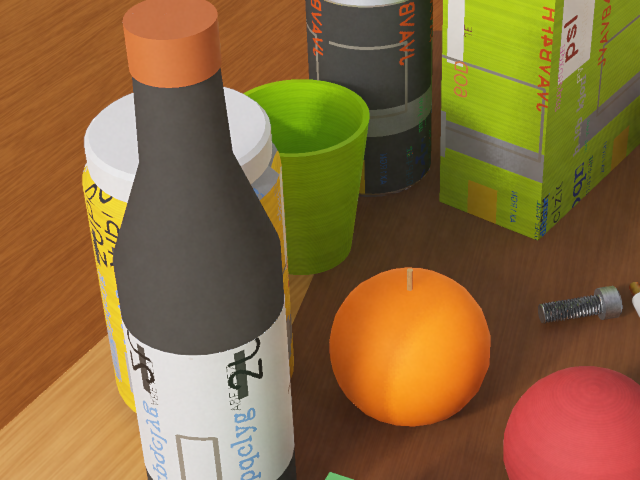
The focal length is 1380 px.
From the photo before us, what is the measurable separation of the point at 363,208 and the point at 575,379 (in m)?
0.234

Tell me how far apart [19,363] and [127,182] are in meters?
0.547

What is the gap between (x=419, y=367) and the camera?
22.50 inches

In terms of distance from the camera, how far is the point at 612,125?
0.742m

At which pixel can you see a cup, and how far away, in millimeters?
(320, 173), 656 millimeters

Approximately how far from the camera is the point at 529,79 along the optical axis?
66.6cm

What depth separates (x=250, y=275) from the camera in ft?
1.553

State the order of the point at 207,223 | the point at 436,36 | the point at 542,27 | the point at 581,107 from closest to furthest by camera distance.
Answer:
the point at 207,223 < the point at 542,27 < the point at 581,107 < the point at 436,36

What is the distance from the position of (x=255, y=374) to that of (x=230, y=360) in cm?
1.5

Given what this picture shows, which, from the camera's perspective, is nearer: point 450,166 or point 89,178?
point 89,178

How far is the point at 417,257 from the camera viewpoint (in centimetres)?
71.0

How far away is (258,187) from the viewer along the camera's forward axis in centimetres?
55.5

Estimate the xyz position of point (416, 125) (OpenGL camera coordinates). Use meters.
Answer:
(0.051, 0.061, -0.734)

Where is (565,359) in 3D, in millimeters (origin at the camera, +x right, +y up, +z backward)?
(114, -56, -644)

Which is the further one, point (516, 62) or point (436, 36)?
point (436, 36)

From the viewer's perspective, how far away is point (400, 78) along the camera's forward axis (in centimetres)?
70.9

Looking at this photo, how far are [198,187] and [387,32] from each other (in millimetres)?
260

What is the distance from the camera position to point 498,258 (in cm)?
70.7
